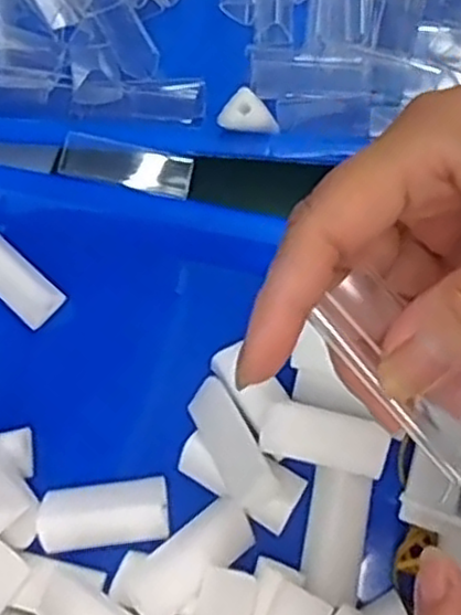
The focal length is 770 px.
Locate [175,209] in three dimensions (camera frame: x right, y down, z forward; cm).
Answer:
(-2.2, -4.1, 31.6)

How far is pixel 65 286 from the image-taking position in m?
0.34

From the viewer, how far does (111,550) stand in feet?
1.01

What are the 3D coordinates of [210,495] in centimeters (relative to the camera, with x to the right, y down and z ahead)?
(-0.7, 6.8, 30.7)

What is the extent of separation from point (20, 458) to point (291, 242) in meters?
0.17

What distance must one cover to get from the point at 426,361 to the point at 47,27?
0.845 feet

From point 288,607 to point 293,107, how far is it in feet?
0.65

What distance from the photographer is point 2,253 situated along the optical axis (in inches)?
13.01

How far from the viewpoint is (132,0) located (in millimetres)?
348

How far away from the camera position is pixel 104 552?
1.009ft

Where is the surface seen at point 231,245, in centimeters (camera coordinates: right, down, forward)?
(0.0, -2.6, 31.3)

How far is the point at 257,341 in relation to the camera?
188mm

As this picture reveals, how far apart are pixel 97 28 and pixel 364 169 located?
0.713 ft

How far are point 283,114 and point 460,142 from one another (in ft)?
0.56

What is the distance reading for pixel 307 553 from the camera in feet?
0.97

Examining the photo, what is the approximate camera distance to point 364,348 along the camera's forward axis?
202mm

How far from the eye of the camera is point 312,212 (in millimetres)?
186
